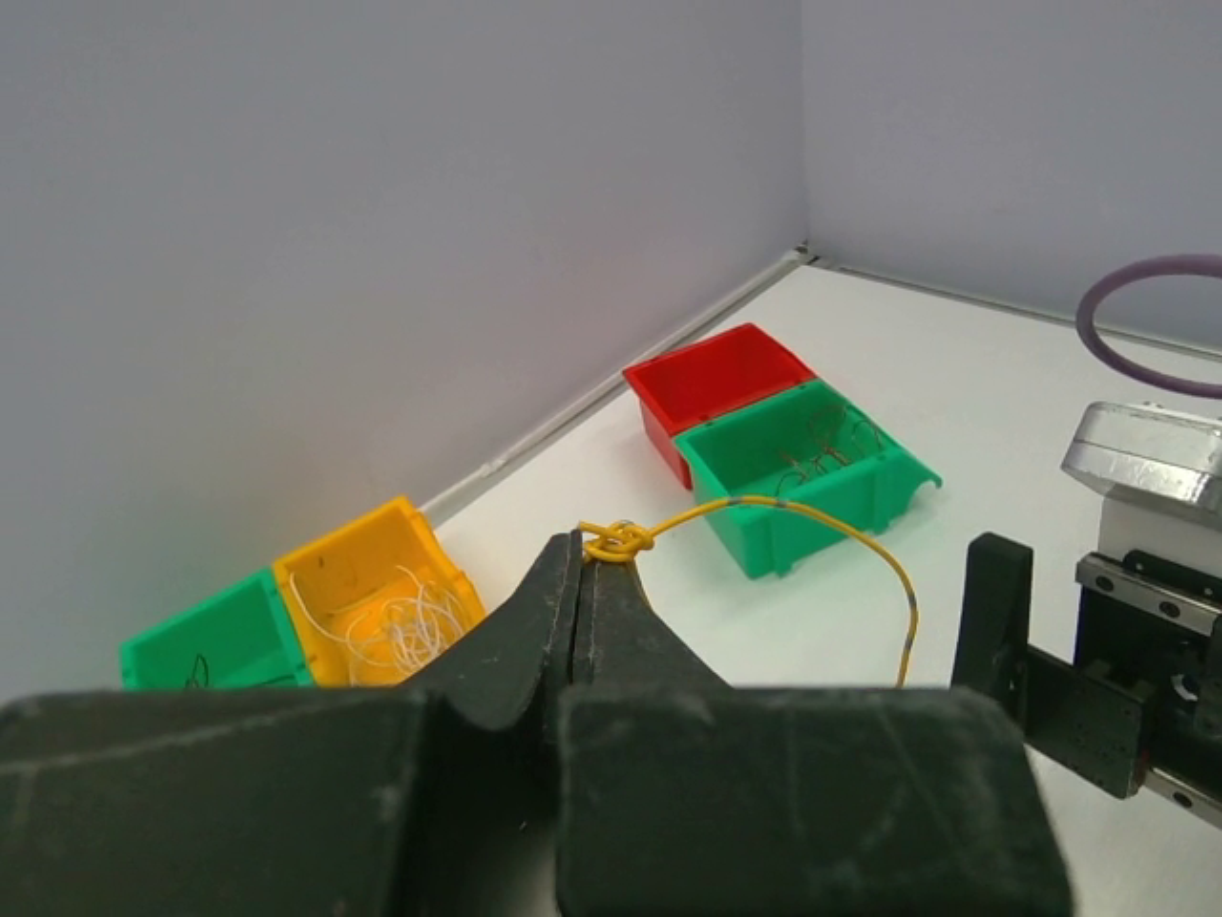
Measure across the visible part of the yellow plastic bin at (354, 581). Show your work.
Actual size ≈ 11.8 cm
Opposite edges: (300, 640), (451, 562)
Size in the image = √((451 - 300)² + (640 - 562)²) = 170 px
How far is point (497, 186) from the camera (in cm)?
67.3
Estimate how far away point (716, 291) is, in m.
0.941
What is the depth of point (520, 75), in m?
0.646
